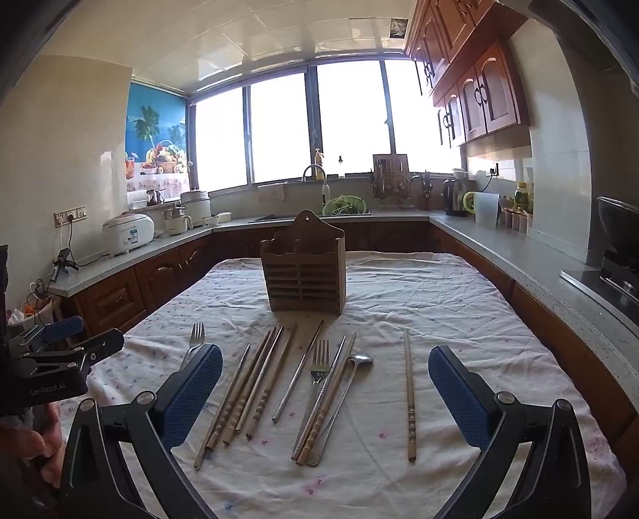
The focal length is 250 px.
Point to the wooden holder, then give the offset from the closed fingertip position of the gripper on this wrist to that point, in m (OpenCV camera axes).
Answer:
(304, 275), offset (-0.036, -0.034, 0.307)

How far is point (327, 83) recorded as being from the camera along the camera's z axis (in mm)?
1742

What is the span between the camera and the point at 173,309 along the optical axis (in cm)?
49.4

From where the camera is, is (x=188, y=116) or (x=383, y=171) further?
(x=188, y=116)

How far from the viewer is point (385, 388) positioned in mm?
263

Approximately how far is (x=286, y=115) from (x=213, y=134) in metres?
0.792

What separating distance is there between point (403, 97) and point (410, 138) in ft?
1.340

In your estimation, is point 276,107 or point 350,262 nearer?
point 350,262

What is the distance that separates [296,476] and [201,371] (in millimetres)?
162

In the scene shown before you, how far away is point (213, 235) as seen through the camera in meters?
1.577

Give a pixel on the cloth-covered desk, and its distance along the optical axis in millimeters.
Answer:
[439, 303], 441 millimeters

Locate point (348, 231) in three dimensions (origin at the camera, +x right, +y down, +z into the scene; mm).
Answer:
(136, -249, 1423)

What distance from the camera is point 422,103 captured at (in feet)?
5.313

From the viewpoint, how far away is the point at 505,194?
116.6 centimetres

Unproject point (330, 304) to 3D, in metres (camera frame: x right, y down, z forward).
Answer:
(0.011, 0.054, 0.444)

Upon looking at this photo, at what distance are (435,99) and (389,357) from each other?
192.1 centimetres

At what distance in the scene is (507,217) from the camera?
0.920 meters

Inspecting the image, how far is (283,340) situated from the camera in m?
0.377

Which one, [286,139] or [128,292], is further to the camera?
[286,139]
